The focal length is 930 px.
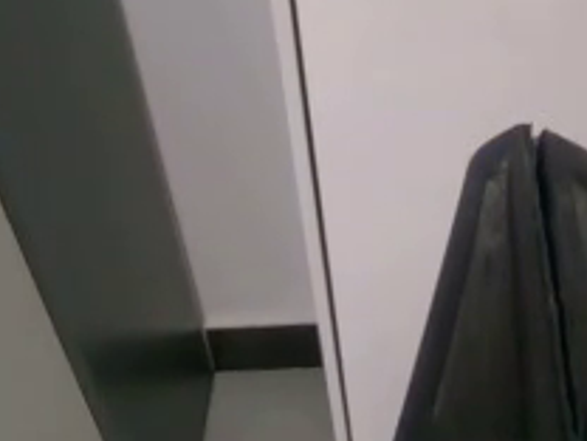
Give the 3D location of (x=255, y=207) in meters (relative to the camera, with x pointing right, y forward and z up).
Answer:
(-0.037, 0.965, 0.013)

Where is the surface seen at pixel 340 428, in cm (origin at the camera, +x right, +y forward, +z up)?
(3.7, 75.1, -16.3)

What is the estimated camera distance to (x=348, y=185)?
579mm

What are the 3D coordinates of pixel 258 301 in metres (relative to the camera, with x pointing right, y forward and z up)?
(-0.037, 1.059, -0.088)

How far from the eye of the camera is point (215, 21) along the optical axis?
32.36 inches

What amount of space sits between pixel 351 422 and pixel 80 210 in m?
0.26

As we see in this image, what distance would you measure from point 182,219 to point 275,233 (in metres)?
0.09

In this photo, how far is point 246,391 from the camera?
3.566 ft

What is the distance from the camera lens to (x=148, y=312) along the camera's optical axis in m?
0.87

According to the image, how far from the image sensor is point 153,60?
854 mm

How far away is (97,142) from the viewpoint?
0.75 m

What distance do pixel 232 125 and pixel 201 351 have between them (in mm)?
289

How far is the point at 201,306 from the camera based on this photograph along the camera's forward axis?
1.07m

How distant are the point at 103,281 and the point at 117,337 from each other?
0.06 metres

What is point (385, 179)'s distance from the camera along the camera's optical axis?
574 mm

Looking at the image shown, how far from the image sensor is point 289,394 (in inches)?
42.42

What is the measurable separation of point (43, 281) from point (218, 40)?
0.925 ft
